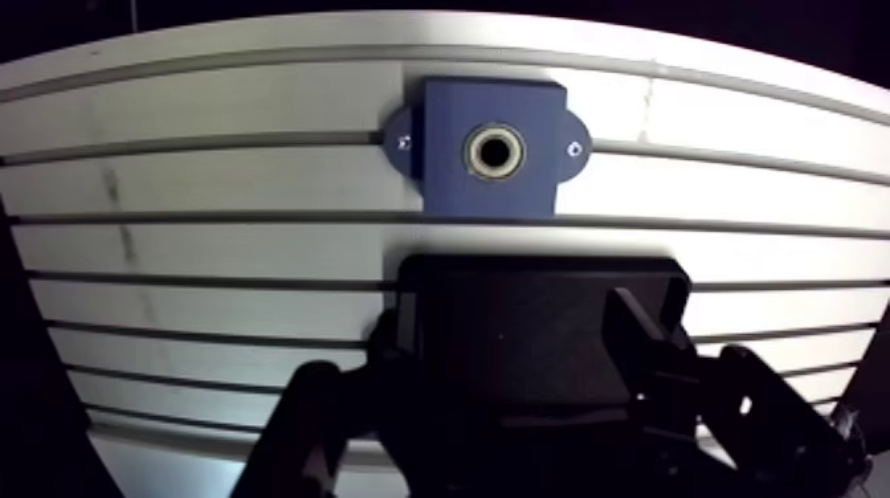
To fit around the blue housing at pixel 450,186, the fingers should spread 8 cm.
The camera is separated from the blue housing at pixel 450,186 by 27 cm.
The physical length of the blue housing at pixel 450,186 comes to roughly 12 cm.
A straight line from the metal bearing at pixel 493,151 to the blue housing at pixel 450,186 would be 3 cm long.
